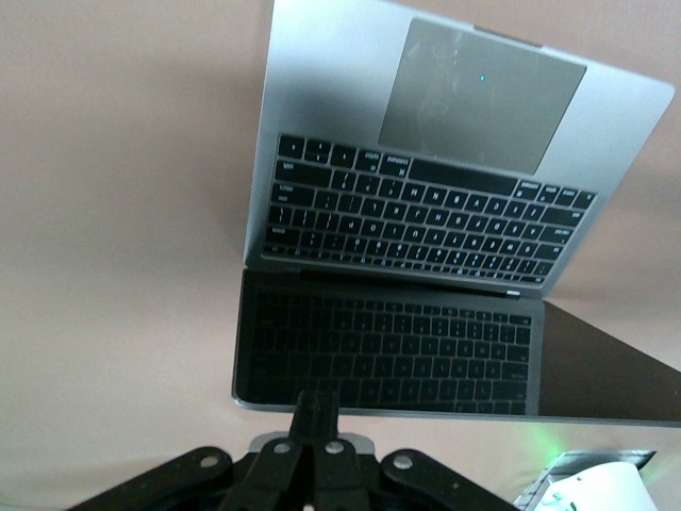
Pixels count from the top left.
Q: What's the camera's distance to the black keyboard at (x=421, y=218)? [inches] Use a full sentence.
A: Looking through the camera, the black keyboard at (x=421, y=218) is about 13.4 in away.
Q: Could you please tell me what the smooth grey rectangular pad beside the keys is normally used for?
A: Moving the pointer and clicking
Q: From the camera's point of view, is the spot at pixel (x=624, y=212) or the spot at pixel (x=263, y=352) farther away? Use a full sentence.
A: Of the spot at pixel (x=263, y=352) and the spot at pixel (x=624, y=212), the one farther from the camera is the spot at pixel (x=624, y=212).
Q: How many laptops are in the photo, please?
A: One laptop
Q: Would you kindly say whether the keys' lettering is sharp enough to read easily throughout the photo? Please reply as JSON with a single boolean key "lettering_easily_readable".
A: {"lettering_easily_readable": false}
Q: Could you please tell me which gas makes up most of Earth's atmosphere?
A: Nitrogen
